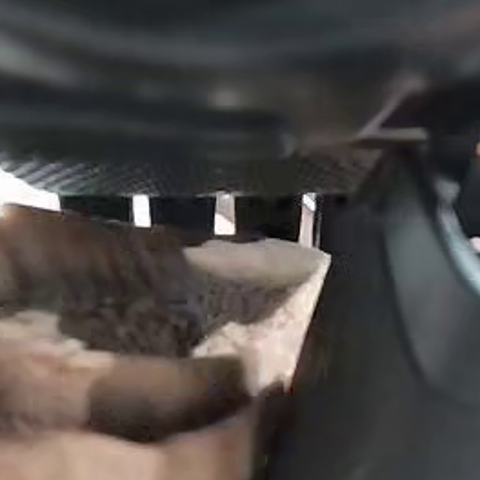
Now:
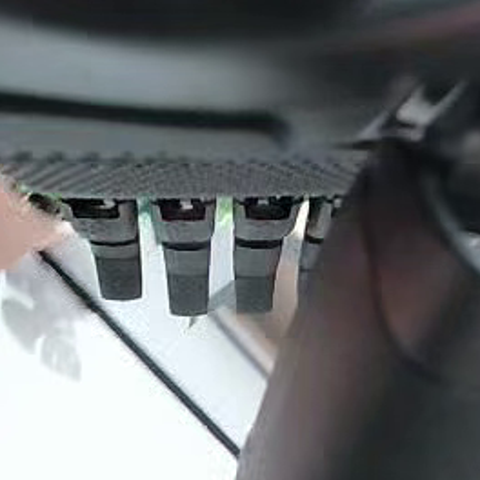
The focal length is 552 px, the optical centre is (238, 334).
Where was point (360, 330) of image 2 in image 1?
on the gripper
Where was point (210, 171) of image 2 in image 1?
on the gripper
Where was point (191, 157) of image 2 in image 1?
on the gripper
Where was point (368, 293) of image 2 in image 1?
on the gripper
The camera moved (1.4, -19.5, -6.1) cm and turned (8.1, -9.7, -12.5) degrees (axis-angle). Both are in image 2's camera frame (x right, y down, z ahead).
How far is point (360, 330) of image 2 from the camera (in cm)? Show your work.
Match in image 1: it moves with the camera, so can't triangulate
Depth ≈ 6.1 cm
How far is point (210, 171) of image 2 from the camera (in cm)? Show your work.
Match in image 1: it moves with the camera, so can't triangulate
Depth ≈ 7.4 cm
